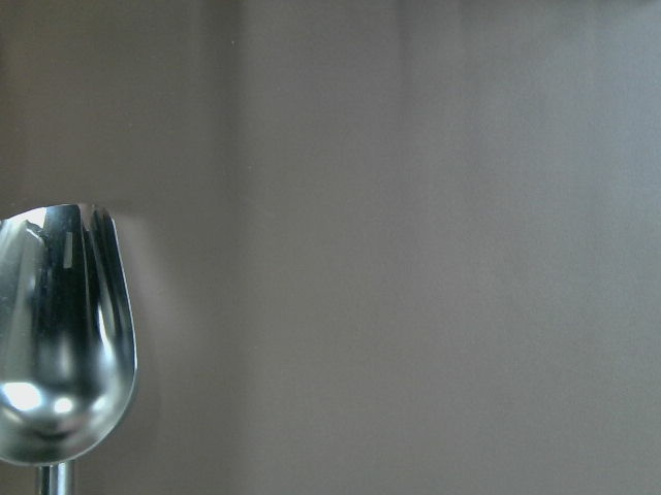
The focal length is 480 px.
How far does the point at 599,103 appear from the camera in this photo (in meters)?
0.295

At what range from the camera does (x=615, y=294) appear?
0.971 ft

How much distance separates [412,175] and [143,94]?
172 mm

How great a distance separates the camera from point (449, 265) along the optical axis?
294 mm

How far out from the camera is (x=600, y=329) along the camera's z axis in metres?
0.296

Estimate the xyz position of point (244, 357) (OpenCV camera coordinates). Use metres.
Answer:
(-0.053, 0.068, 0.292)

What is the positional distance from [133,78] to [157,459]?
0.764 ft

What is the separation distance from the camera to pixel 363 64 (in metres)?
0.293

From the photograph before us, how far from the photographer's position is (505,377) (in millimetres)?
295

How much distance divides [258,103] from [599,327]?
0.826 ft

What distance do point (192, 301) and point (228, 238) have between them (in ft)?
0.145

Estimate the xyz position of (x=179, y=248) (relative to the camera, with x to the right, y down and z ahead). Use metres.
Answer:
(-0.093, 0.001, 0.291)

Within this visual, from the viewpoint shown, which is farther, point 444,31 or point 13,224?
point 444,31

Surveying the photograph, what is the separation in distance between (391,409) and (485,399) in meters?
0.058

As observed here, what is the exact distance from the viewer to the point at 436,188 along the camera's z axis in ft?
0.965

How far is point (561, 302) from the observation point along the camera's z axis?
0.295 meters

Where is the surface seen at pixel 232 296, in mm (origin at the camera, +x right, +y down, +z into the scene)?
(-60, 31, 292)

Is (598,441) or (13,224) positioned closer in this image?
(13,224)

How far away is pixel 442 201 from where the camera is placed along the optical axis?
0.294 meters

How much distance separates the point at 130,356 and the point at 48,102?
163 mm
